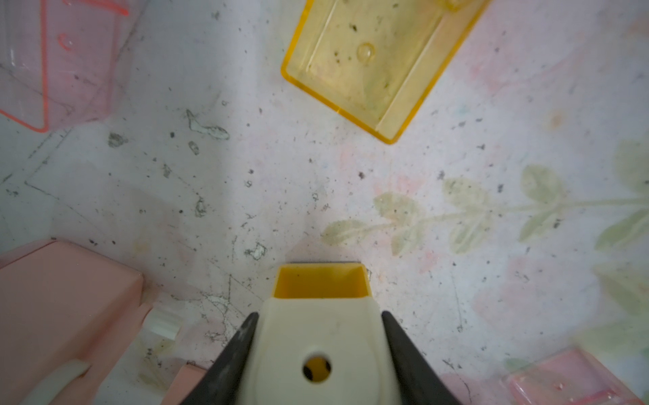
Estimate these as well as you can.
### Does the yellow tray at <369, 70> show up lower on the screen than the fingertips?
no

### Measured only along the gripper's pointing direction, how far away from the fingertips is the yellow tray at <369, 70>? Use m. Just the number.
0.046

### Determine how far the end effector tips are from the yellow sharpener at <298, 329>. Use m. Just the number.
0.021

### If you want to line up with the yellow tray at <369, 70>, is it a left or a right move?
right

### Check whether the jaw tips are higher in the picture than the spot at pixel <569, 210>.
no

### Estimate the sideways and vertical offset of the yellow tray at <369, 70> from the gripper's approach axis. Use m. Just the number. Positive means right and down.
[0.021, -0.089]

